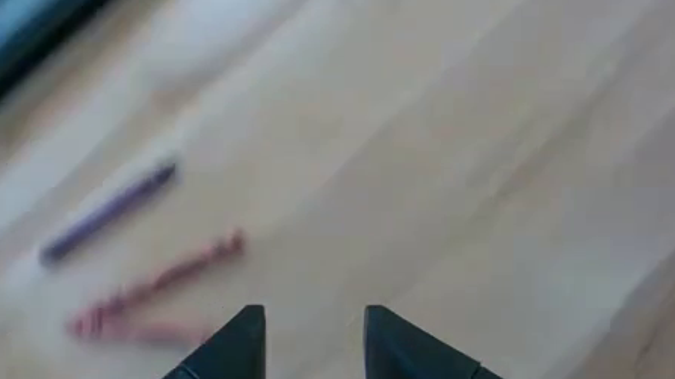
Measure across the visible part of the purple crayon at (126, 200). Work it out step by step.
True size ~ 9.3 cm
Endpoints: (40, 259), (175, 167)
Apparent size = sqrt((175 - 40)**2 + (259 - 167)**2) = 163 px
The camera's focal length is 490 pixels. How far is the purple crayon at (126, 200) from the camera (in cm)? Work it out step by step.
Distance = focal length * true size / apparent size = 490 * 9.3 / 163 = 28.0 cm
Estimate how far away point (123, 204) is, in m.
0.27
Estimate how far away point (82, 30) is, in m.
0.31
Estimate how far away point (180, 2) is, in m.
0.30
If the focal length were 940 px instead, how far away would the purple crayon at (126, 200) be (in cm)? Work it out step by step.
Distance = focal length * true size / apparent size = 940 * 9.3 / 163 = 53.6 cm
